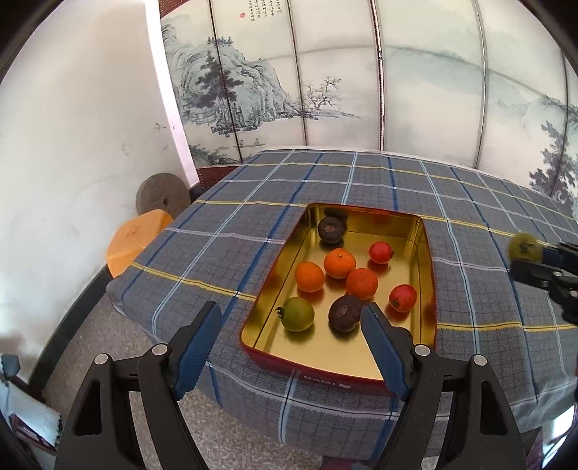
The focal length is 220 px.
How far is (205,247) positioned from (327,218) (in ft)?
0.691

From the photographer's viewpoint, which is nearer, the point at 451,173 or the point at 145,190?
the point at 451,173

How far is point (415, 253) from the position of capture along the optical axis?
0.280 m

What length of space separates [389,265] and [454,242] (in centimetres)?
13.9

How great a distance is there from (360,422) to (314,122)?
128.2 centimetres

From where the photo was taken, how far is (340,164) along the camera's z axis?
56.5cm

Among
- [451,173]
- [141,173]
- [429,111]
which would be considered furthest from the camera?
[141,173]

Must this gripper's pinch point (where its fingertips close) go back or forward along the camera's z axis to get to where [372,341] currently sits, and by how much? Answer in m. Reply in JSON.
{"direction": "back", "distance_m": 0.040}

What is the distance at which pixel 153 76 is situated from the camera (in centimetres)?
108.1

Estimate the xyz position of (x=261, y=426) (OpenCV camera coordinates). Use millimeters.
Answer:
(-33, 210, 192)

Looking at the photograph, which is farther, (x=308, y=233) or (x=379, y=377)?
(x=308, y=233)

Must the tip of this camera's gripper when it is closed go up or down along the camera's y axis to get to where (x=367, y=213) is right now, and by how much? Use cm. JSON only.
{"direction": "up", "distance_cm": 8.1}

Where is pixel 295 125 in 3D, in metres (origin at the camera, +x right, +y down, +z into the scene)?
(0.034, -0.706, 1.189)

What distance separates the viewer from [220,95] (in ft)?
3.877

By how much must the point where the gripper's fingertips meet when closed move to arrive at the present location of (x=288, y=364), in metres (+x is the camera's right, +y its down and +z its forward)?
(0.000, 0.063, 0.032)

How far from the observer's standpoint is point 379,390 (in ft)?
0.498

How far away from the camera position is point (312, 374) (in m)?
0.163

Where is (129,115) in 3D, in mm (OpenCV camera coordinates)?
(-1117, -905, 1053)

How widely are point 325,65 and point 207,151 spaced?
108.8 cm

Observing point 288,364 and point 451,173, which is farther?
point 451,173

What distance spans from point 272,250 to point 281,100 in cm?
115.0

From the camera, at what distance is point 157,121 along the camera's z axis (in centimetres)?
129.8

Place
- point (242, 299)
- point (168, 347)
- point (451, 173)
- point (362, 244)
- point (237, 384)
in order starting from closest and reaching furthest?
1. point (168, 347)
2. point (237, 384)
3. point (242, 299)
4. point (362, 244)
5. point (451, 173)

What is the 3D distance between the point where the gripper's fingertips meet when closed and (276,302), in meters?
0.137

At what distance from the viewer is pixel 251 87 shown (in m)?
1.093

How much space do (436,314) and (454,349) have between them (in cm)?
7.0

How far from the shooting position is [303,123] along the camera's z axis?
3.828ft
